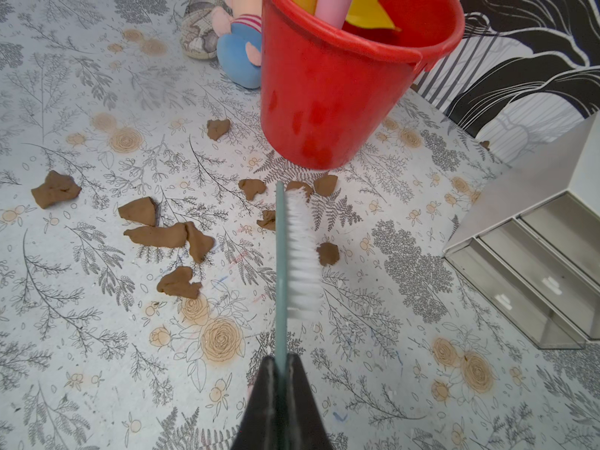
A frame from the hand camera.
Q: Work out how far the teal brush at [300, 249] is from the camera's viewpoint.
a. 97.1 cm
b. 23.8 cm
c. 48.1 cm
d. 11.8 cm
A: d
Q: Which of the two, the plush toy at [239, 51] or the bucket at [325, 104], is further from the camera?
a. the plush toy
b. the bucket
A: a
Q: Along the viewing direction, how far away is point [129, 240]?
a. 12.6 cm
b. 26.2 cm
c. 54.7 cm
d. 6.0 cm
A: b
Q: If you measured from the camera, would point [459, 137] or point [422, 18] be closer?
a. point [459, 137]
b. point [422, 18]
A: b
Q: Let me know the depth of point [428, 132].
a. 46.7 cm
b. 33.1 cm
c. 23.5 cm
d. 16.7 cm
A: a
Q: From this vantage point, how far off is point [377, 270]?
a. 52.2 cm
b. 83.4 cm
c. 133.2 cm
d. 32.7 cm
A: d
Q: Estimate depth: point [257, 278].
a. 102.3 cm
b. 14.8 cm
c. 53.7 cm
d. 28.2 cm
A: d
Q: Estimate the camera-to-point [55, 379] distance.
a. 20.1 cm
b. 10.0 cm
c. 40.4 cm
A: a
